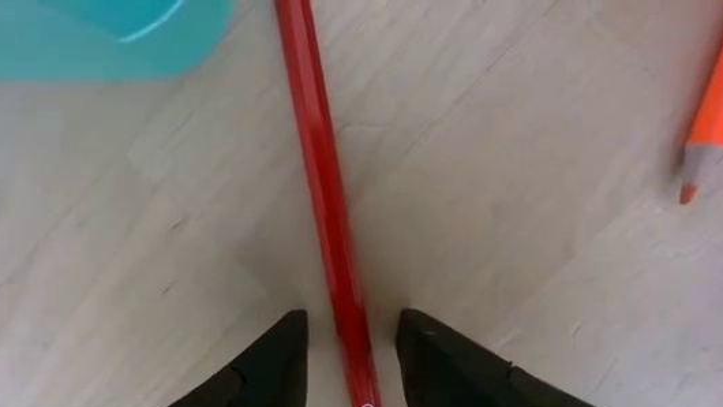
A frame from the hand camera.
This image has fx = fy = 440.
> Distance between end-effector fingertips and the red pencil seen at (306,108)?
53 millimetres
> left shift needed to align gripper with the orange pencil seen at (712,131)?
No
